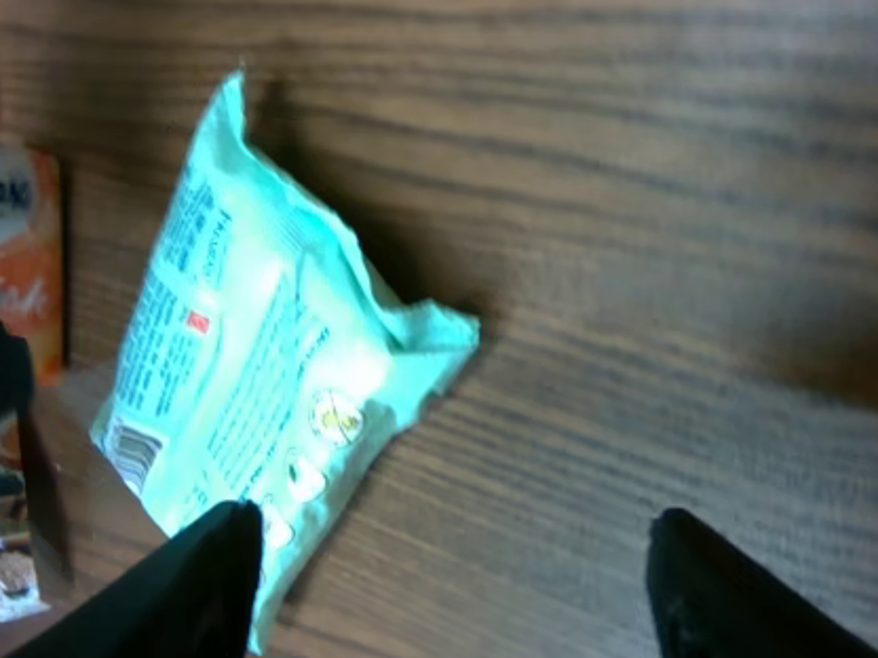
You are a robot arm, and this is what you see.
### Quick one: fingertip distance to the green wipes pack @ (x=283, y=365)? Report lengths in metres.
Approximately 0.059 metres.

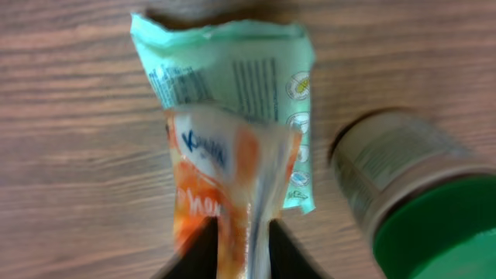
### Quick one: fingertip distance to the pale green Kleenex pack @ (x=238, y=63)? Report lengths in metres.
Approximately 0.065 metres.

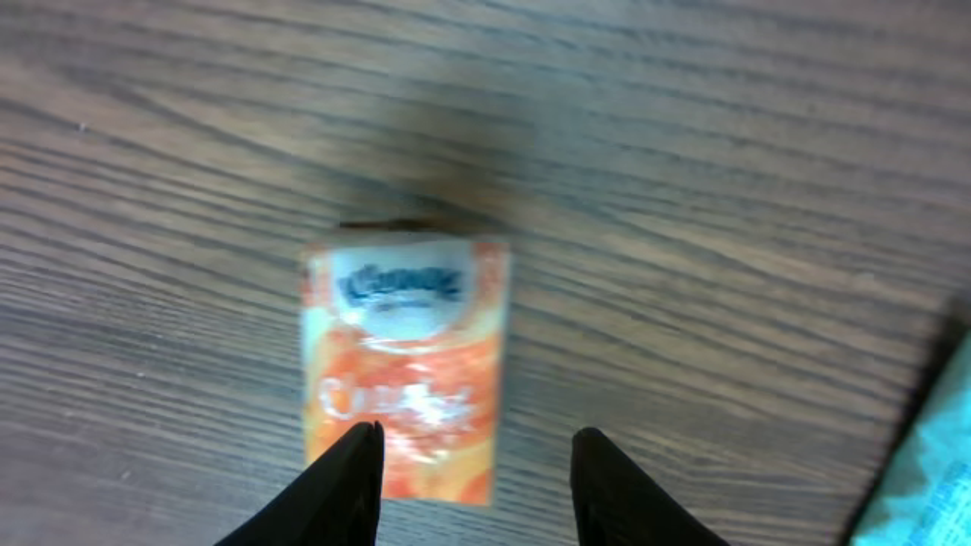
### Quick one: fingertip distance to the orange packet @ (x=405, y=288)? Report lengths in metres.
Approximately 0.043 metres.

